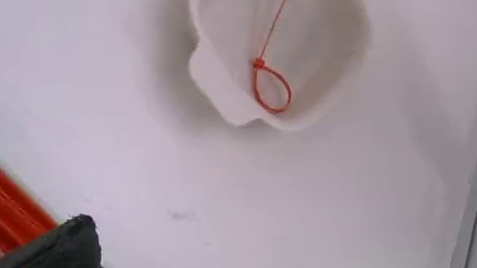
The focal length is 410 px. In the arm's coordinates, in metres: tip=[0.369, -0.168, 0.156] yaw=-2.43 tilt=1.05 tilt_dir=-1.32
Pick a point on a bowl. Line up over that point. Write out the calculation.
Bowl: at (205, 68)
Going straight down, the gripper lands at: (94, 259)
Gap right in the picture ≈ 0.036 m
Gap up in the picture ≈ 0.114 m
Picture right, in the arm's axes = (cos(yaw), sin(yaw)) = (cos(-2.43), sin(-2.43)) = (-0.757, -0.653)
Picture up, in the arm's axes = (-sin(yaw), cos(yaw)) = (0.653, -0.757)
Move = gap right × picture right + gap up × picture up = 0.036 × (-0.757, -0.653) + 0.114 × (0.653, -0.757) = (0.047, -0.110) m
New position = tip + move = (0.369, -0.168) + (0.047, -0.110) = (0.416, -0.278) m
Distance to move = √(0.047² + (-0.110)²) = 0.120 m
Lined up before moving (within 0.02 m)? 0.120 ≥ 0.02, so no
